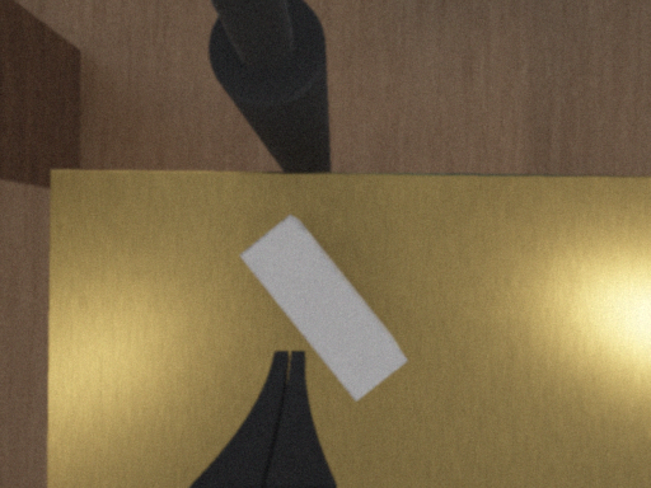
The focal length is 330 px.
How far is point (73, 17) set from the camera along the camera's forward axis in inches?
45.83

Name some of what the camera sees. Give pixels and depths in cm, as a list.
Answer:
- block (324, 306): 20.9 cm

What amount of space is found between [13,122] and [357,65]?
1.038 metres

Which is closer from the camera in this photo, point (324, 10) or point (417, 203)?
point (417, 203)

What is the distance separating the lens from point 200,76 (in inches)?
45.41

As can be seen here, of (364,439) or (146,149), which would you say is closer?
(364,439)

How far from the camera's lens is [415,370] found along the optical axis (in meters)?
0.268

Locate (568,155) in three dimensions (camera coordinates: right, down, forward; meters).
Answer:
(0.822, -0.298, 1.122)

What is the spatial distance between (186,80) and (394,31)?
738mm

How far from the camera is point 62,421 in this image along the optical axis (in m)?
0.276

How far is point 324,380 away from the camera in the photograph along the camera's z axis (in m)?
0.270

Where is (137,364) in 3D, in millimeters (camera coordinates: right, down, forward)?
(-155, 99, 274)

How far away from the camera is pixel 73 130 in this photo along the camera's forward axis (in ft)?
3.713

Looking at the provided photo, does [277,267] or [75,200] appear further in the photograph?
[75,200]

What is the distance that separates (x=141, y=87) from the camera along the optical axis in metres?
1.159

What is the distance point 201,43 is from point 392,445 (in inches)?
52.08

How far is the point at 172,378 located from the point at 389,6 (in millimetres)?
1307

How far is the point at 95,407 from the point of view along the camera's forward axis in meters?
0.275
